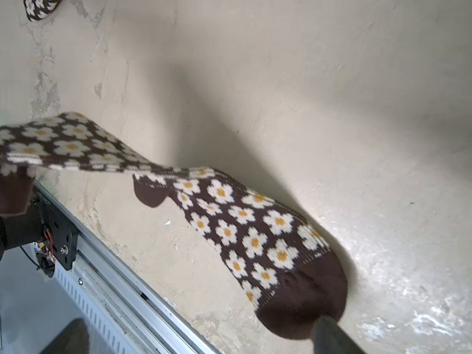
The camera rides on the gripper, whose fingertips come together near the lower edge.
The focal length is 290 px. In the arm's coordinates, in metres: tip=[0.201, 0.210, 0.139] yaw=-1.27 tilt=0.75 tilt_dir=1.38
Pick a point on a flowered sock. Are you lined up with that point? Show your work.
Flowered sock: pixel (281, 261)
Spot straight below the gripper: (322, 236)
Offset right in the picture ≈ -0.025 m
Offset up in the picture ≈ -0.021 m
Picture right, in the arm's axes = (cos(yaw), sin(yaw)) = (cos(-1.27), sin(-1.27)) = (0.296, -0.955)
Picture up, in the arm's axes = (-sin(yaw), cos(yaw)) = (0.955, 0.296)
Move = offset right * picture right + offset up * picture up = -0.025 * (0.296, -0.955) + (-0.021) * (0.955, 0.296) = (-0.027, 0.018) m
Goal = tip + move = (0.201, 0.210) + (-0.027, 0.018) = (0.174, 0.228) m
Length of the move = sqrt((-0.027)^2 + 0.018^2) = 0.032 m
Lined up (within 0.02 m)? 0.032 >= 0.02, so no
